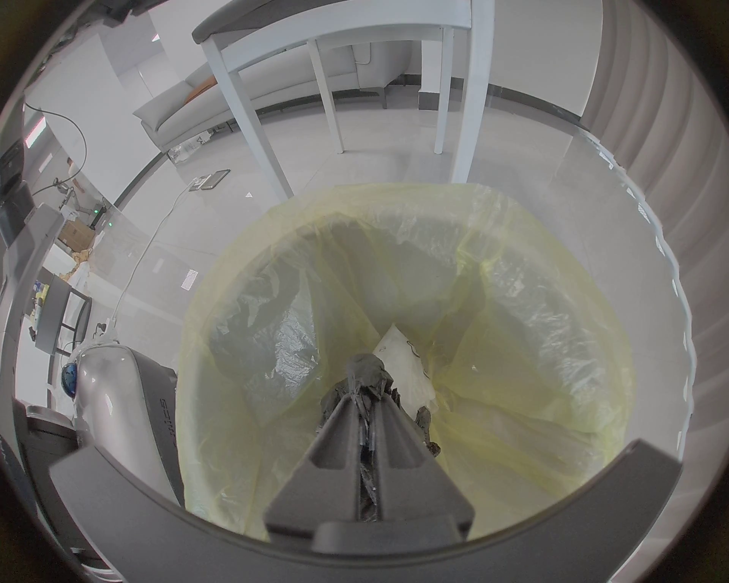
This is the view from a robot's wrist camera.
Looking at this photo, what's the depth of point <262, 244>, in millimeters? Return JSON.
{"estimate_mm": 109}
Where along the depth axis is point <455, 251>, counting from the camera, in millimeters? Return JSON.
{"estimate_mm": 116}
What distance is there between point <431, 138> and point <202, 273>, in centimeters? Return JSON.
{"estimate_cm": 88.6}
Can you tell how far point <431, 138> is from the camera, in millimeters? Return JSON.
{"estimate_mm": 600}
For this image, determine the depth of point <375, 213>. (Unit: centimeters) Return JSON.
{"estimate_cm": 11.3}
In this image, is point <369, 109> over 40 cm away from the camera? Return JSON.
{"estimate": true}
